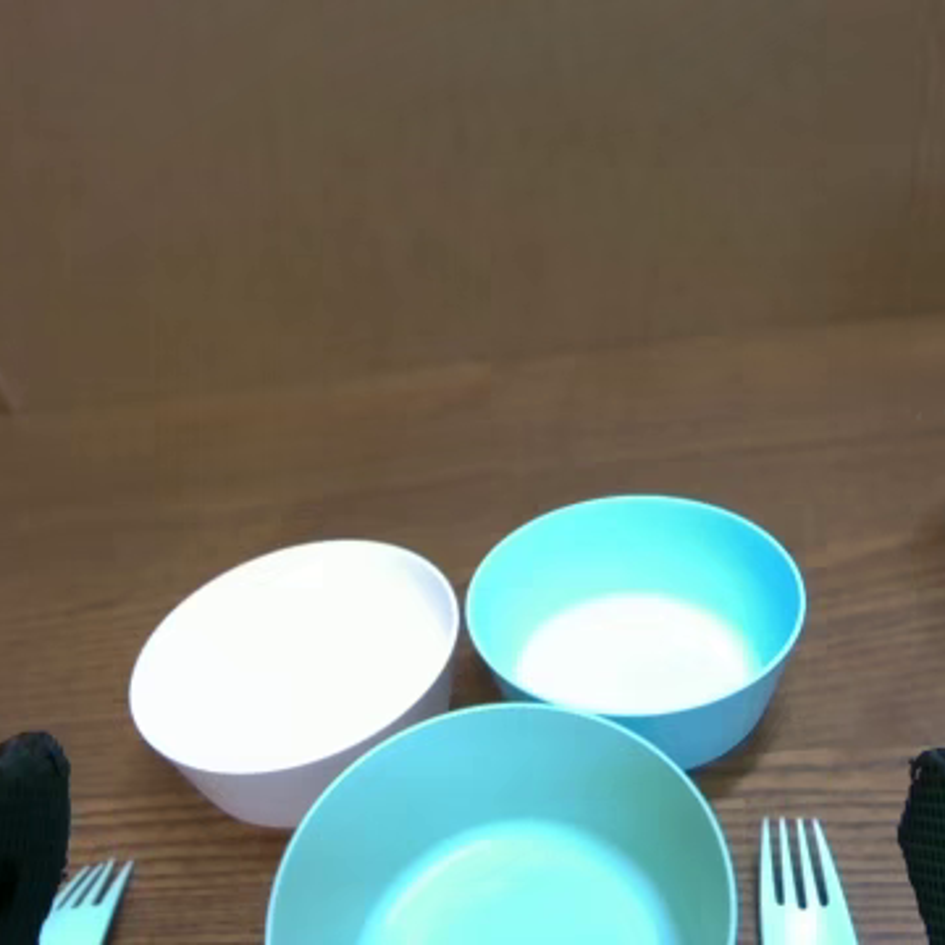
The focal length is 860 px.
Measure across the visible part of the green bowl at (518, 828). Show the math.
True span ≈ 11.4 cm
Opposite edges: (300, 824), (717, 824)
Apparent span = 717 - 300 = 417 px
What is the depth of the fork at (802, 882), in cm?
23.9
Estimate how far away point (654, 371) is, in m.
0.565
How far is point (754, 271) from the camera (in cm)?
57.1
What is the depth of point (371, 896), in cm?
25.2
